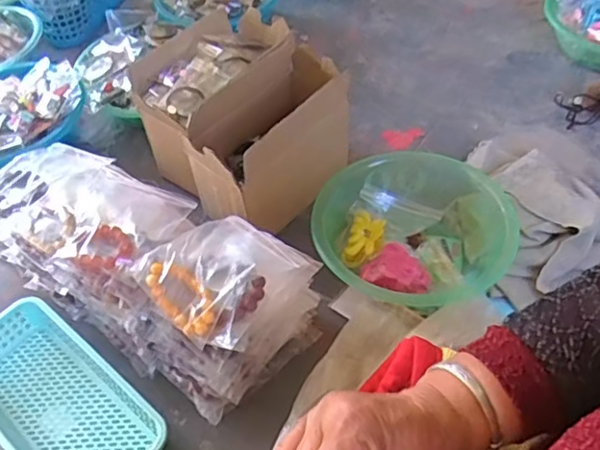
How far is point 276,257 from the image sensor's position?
2.132 feet

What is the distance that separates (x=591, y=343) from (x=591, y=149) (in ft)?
1.98

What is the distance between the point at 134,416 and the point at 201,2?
2.362 feet

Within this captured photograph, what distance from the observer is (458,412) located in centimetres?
35.9

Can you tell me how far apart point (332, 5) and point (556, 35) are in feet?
1.34

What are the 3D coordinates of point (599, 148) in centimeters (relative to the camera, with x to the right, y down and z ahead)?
(43.8, -11.2, 88.9)

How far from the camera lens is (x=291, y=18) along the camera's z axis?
1124 millimetres

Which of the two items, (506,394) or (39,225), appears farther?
(39,225)

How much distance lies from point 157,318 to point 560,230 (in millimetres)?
492

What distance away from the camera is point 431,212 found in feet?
2.67

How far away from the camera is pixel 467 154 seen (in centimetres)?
89.3

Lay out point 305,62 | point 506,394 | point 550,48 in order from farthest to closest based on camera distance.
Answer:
point 550,48, point 305,62, point 506,394

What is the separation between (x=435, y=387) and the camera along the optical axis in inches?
14.85

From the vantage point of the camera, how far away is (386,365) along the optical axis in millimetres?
591

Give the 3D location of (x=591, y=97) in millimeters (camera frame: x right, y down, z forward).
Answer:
(435, -190, 906)

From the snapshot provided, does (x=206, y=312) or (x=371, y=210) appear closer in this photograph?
(x=206, y=312)

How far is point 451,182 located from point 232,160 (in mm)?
295

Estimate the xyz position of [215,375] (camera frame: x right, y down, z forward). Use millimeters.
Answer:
(-86, 154, 605)

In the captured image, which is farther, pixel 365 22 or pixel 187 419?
pixel 365 22

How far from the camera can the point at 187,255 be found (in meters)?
0.62

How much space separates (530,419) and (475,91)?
2.373ft

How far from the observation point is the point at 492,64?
1032 millimetres

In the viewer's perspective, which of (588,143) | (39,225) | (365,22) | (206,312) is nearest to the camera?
(206,312)
